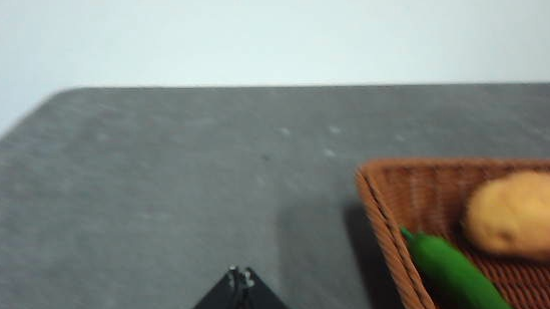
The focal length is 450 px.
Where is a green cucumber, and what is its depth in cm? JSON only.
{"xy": [475, 301], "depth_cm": 26.8}
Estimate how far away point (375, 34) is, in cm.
73.1
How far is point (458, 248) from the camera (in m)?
0.36
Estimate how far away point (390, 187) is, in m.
0.37
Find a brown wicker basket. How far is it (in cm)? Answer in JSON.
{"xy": [395, 240], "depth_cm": 28.1}
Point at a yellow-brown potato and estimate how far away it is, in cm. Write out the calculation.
Position in the image: (512, 215)
Opposite edges: (508, 174), (508, 256)
Span in pixels = 256 - 174 = 82 px
Real span ≈ 6.2 cm
Depth = focal length · real span / span in pixels = 450 · 6.2 / 82 = 34.0 cm
